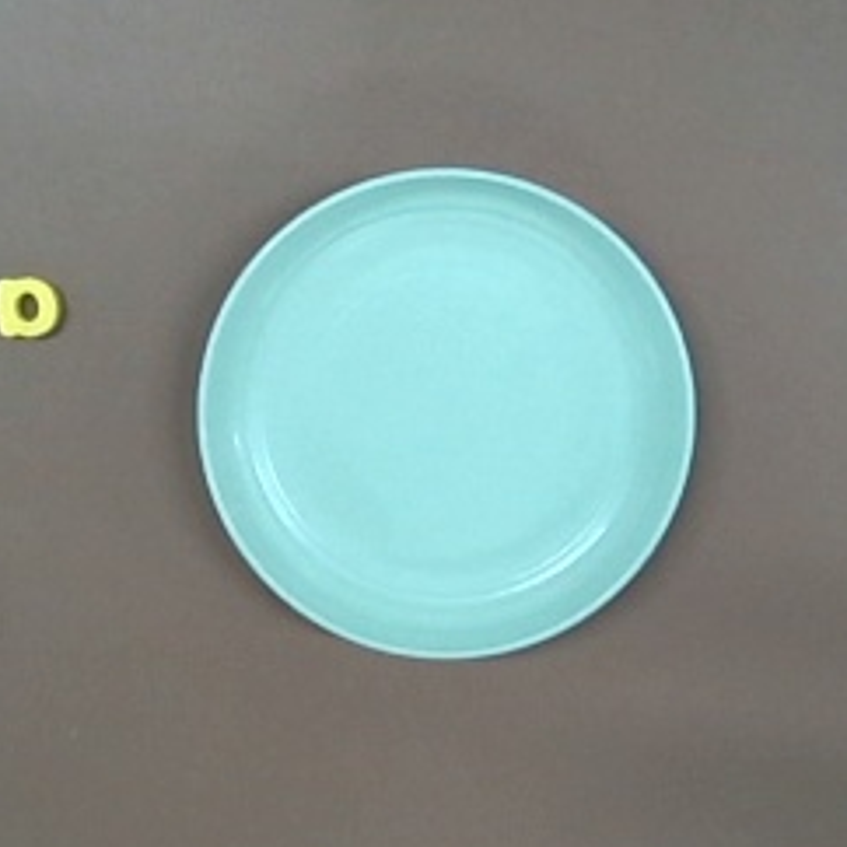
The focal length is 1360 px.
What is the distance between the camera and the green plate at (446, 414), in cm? 56.1
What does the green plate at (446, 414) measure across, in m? 0.200
